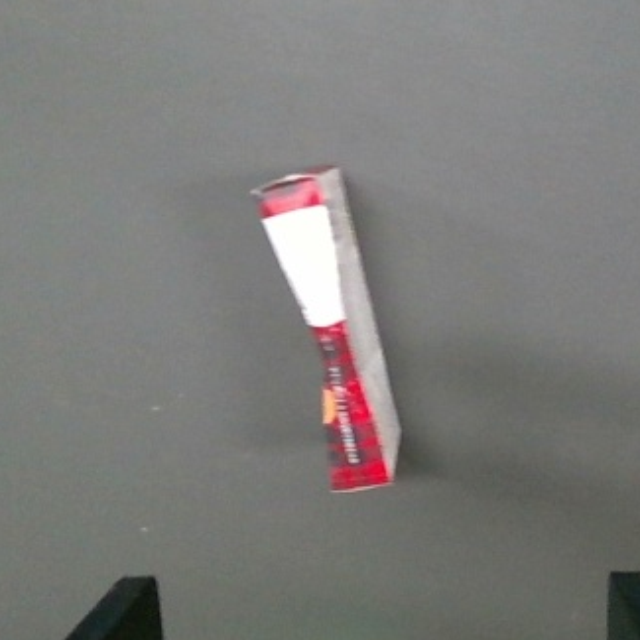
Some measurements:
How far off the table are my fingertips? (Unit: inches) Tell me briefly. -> The tips are 16.7 in up.
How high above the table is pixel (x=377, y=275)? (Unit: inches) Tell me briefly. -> It's 0.0 in up.
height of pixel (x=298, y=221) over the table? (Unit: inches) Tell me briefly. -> Its height is 4.0 in.
